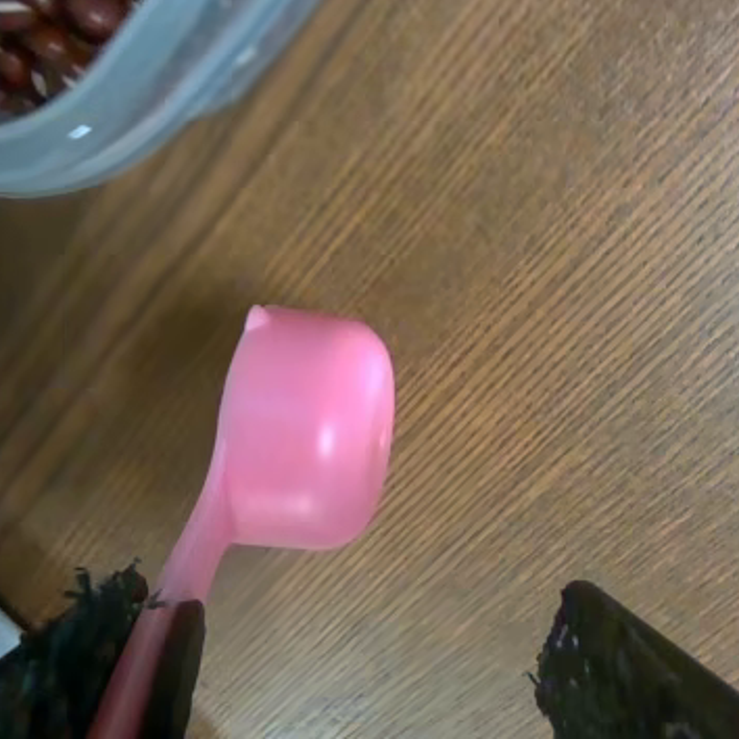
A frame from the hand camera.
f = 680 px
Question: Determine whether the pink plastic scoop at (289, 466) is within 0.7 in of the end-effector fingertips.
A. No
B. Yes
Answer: A. No

